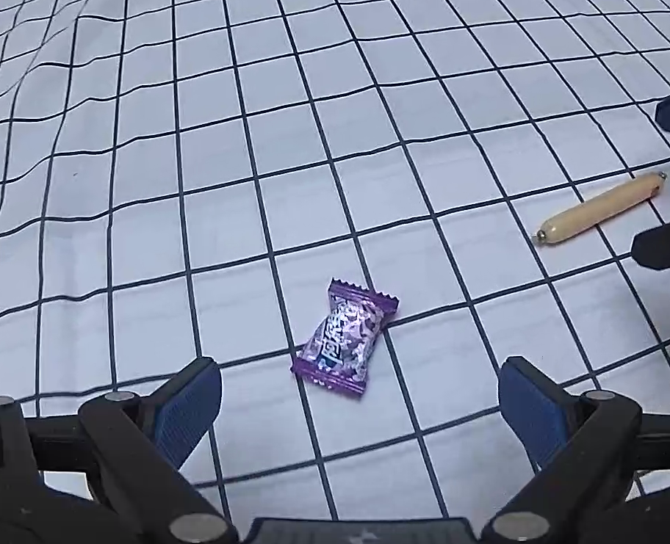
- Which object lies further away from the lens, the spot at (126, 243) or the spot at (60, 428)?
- the spot at (126, 243)
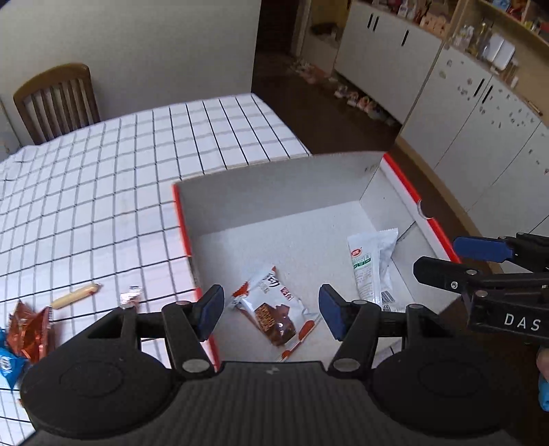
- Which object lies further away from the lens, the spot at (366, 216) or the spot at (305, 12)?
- the spot at (305, 12)
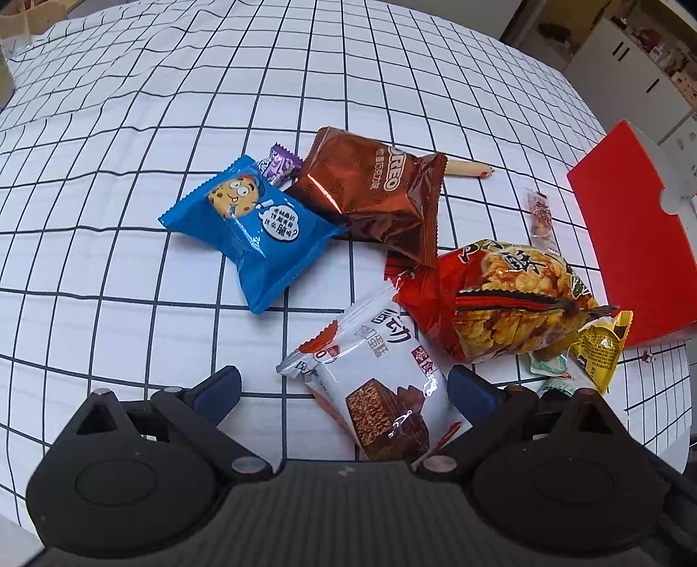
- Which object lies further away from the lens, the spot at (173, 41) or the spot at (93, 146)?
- the spot at (173, 41)
